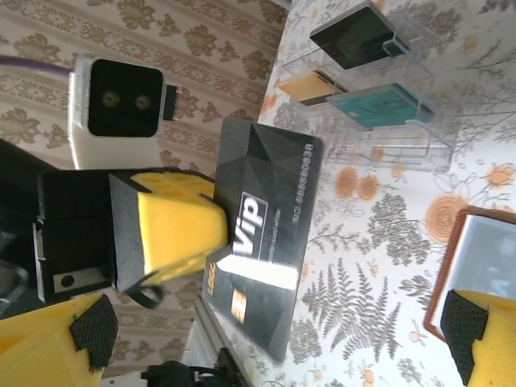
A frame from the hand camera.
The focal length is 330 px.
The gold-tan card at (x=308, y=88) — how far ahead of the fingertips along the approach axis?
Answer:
Approx. 32.3 cm.
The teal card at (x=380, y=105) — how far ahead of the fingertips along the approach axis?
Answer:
Approx. 23.3 cm.
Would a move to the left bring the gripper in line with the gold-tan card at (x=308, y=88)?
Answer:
No.
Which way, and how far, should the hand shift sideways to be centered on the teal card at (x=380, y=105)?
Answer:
Right 9.6 cm.
